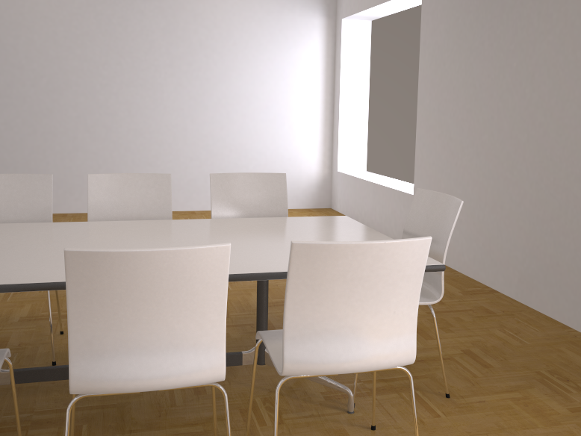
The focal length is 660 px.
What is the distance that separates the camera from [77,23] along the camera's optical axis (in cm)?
771

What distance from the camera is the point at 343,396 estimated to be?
10.2ft

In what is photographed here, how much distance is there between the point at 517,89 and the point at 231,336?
8.62 feet

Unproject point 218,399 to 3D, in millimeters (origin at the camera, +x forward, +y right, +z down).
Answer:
(3074, -329, 830)

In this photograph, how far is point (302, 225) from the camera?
3478 mm

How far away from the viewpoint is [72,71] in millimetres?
7790

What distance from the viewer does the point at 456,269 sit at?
557cm

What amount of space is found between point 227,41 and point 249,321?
4.93 meters

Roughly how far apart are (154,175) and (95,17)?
461cm

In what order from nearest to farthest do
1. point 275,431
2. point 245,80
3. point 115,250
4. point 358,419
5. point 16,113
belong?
1. point 115,250
2. point 275,431
3. point 358,419
4. point 16,113
5. point 245,80

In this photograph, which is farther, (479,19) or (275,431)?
(479,19)

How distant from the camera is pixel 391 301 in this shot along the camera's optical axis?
2.21 metres

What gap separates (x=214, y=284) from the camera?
204cm

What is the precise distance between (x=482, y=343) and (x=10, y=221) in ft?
9.06

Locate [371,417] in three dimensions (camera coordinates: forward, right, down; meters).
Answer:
(2.92, 0.35, 0.87)

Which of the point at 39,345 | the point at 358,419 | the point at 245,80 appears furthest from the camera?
the point at 245,80

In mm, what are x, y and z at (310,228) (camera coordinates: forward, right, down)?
(3377, 101, 54)

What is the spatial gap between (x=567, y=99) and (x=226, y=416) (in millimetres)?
3067

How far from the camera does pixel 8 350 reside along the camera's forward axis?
236cm

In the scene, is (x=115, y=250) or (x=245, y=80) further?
(x=245, y=80)

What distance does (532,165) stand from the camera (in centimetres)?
449

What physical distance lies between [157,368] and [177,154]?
640 cm
